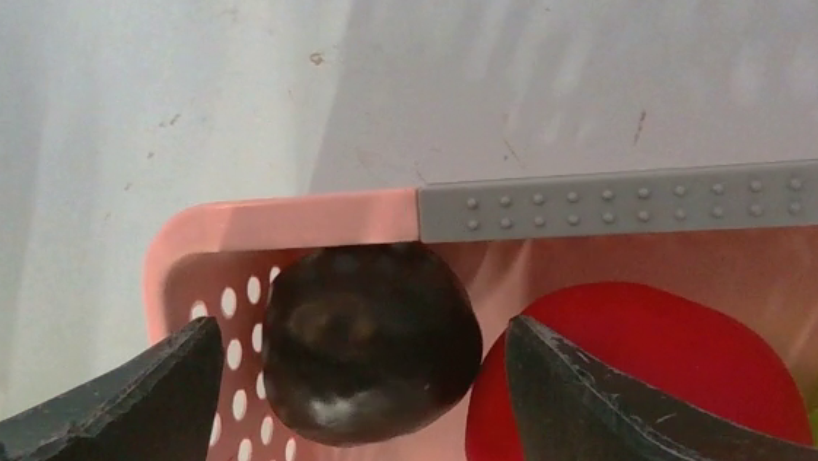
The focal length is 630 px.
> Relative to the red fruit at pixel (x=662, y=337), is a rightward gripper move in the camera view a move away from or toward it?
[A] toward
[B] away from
A
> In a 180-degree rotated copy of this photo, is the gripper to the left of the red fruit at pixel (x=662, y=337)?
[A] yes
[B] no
B
